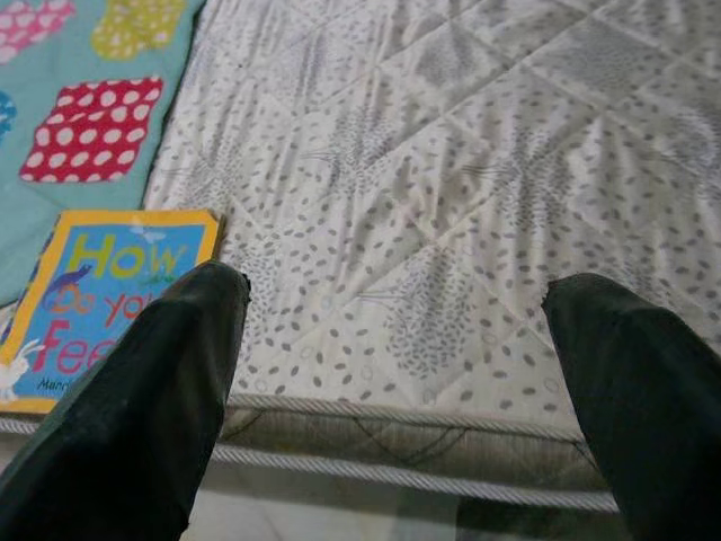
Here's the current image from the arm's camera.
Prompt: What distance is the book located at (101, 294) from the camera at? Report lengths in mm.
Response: 398

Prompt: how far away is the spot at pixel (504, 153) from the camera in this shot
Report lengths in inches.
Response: 16.1

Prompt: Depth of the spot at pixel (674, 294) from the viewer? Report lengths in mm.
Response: 334

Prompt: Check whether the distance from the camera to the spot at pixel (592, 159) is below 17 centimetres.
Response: no

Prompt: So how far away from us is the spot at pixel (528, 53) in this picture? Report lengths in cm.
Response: 45.9

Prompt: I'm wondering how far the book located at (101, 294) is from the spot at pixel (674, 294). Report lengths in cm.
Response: 45.7

